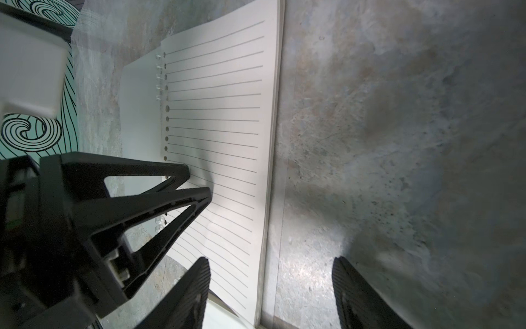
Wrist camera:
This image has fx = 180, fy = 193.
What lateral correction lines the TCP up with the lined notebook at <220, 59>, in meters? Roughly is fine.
left by 0.04m
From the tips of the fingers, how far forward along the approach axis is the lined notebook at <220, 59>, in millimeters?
109mm
